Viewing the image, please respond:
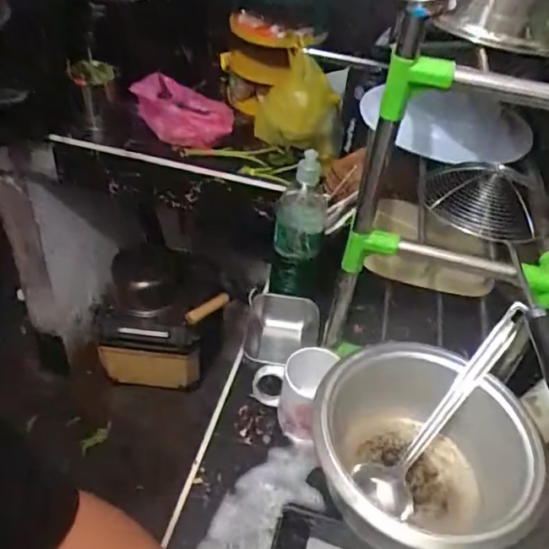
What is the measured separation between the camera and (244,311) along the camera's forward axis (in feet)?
5.249

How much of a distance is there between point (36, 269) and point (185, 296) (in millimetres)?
427

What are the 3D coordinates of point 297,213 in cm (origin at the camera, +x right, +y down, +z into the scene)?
(3.5, -9.2, 82.6)

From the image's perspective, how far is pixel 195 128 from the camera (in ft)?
3.866

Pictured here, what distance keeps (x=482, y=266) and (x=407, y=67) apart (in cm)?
23.7

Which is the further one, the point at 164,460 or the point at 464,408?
the point at 164,460

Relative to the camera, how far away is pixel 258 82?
4.332ft

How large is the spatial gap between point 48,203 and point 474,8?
1307mm

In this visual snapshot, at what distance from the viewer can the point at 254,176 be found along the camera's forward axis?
1.167 m

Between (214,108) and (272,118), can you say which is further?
(272,118)

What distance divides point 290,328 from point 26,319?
3.893 feet

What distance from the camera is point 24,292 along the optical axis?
1627 mm

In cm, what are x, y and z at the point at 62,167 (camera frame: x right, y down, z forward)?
(-48.4, -24.5, 125.8)

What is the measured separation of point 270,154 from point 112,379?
0.997 meters

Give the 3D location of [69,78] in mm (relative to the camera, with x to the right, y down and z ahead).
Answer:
(-434, -416, 1165)

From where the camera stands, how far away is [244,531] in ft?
2.045

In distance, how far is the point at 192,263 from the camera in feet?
5.521

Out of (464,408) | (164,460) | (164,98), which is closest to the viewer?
(464,408)

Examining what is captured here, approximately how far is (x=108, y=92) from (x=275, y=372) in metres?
0.797

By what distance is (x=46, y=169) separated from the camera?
1.264 metres

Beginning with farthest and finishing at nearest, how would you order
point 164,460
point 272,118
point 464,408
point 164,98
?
point 164,460
point 272,118
point 164,98
point 464,408

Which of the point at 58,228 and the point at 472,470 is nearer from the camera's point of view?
the point at 472,470

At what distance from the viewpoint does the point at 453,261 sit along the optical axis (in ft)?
1.952
